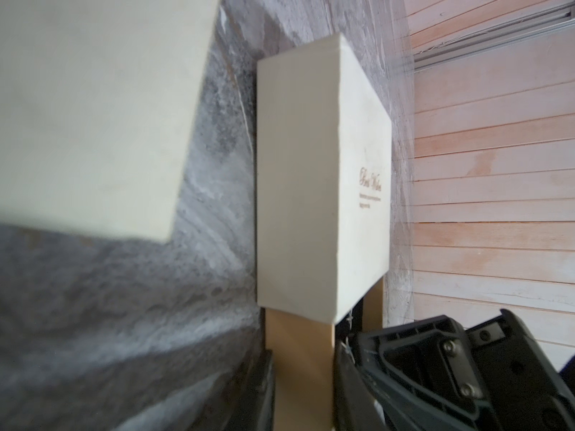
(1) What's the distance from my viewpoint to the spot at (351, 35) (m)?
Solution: approximately 0.202 m
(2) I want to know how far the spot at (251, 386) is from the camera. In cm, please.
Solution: approximately 7.3 cm
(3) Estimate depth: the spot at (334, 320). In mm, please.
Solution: approximately 79 mm
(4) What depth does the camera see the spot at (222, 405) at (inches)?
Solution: approximately 3.3 in
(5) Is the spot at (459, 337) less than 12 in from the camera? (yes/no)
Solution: yes
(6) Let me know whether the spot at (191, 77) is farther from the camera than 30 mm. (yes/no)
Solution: yes
